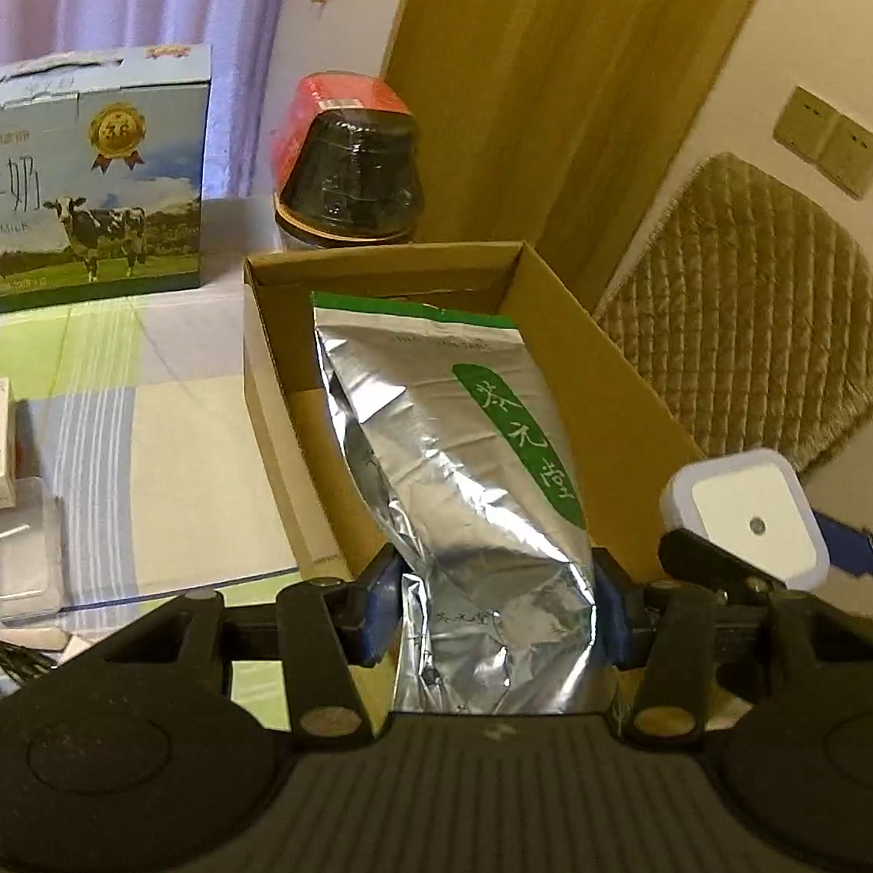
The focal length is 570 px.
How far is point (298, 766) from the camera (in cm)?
5.1
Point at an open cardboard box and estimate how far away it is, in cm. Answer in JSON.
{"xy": [608, 391], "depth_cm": 37.9}
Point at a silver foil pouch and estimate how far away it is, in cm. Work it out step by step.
Pixel: (463, 469)
Opposite edges: (376, 519), (572, 477)
Span in pixels = √((572 - 376)² + (519 - 477)²) = 200 px
True span ≈ 5.1 cm
Distance = focal length × true span / span in pixels = 570 × 5.1 / 200 = 14.5 cm
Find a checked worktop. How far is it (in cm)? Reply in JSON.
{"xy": [150, 423], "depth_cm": 36.3}
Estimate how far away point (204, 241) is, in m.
0.505
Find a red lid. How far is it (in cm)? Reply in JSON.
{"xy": [367, 93], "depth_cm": 43.0}
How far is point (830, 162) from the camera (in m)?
0.611
